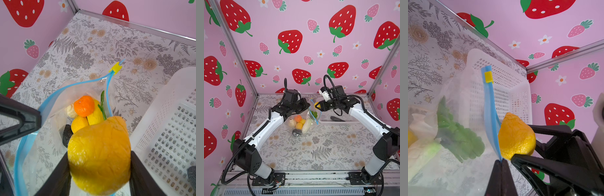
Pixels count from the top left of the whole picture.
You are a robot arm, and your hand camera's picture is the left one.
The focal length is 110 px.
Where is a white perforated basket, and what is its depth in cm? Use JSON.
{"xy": [174, 88], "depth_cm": 23.9}
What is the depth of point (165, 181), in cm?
26.2
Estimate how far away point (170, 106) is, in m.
0.284
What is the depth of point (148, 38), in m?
0.406
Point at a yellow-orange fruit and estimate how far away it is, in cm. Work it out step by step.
Pixel: (98, 139)
Opposite edges: (69, 163), (130, 151)
Size in pixels = √((130 - 69)² + (163 - 151)²) = 62 px
Physical size ≈ 4.6 cm
Depth = focal length × physical size / size in pixels = 110 × 4.6 / 62 = 8.2 cm
